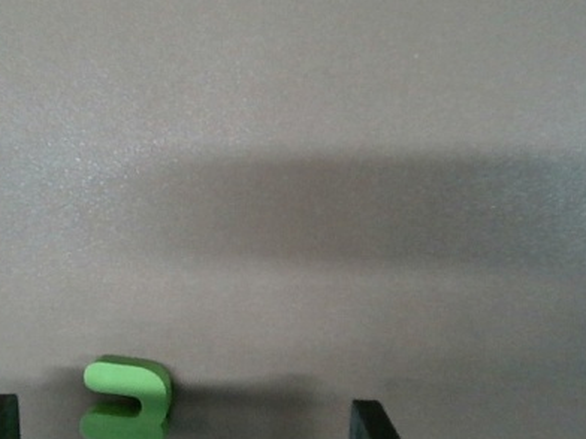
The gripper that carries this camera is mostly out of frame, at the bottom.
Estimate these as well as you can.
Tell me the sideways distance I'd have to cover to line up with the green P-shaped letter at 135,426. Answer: About 14 millimetres to the left.
